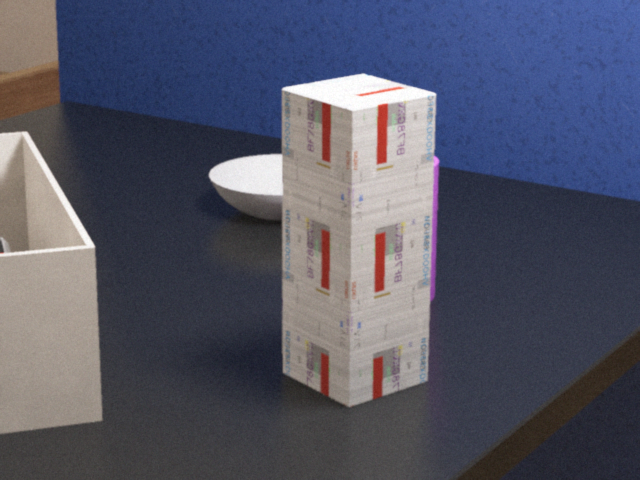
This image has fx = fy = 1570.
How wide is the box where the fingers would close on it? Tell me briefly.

Looks like 4.0 inches.

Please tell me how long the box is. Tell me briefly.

Maybe 8.7 inches.

